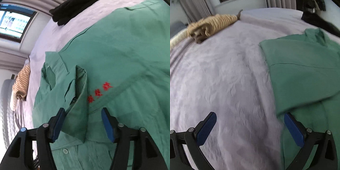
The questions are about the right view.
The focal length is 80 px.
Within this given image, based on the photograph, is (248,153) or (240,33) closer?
(248,153)

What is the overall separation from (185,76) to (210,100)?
0.215 metres

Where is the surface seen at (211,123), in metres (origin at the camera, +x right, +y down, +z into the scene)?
(-0.057, 0.051, 0.086)

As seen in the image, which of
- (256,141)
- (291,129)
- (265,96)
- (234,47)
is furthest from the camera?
(234,47)

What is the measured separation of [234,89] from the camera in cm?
18.0

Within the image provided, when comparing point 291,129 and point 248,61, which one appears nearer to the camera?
point 291,129

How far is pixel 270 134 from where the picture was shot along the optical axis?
0.397 feet

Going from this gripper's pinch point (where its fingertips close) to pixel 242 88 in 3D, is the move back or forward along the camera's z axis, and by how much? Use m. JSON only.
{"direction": "forward", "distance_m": 0.051}

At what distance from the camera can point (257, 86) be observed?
0.177 metres

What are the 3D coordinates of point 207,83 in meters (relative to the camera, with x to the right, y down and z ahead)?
(-0.138, -0.006, 0.205)

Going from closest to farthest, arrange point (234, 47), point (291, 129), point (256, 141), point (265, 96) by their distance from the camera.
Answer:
point (291, 129), point (256, 141), point (265, 96), point (234, 47)

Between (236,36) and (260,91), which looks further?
(236,36)

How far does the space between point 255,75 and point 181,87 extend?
29.6cm

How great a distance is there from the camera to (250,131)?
12.9cm

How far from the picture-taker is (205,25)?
35.5 centimetres

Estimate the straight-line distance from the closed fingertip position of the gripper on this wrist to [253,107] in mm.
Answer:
26

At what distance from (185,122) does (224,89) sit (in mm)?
159

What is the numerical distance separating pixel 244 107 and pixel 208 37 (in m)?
0.570

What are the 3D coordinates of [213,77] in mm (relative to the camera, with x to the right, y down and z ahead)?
(-120, -23, 212)

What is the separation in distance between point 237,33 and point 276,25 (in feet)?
0.679

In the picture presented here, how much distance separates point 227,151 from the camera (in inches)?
4.32

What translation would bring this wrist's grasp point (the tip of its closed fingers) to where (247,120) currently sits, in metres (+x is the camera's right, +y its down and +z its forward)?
(-0.004, 0.027, 0.012)

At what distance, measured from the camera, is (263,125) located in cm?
13.1

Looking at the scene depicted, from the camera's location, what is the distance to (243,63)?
22.0 cm

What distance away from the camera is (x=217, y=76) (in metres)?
0.211

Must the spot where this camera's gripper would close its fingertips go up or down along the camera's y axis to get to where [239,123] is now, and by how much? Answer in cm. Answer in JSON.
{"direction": "down", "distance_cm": 3.3}

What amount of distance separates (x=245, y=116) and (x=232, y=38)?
1.128 feet
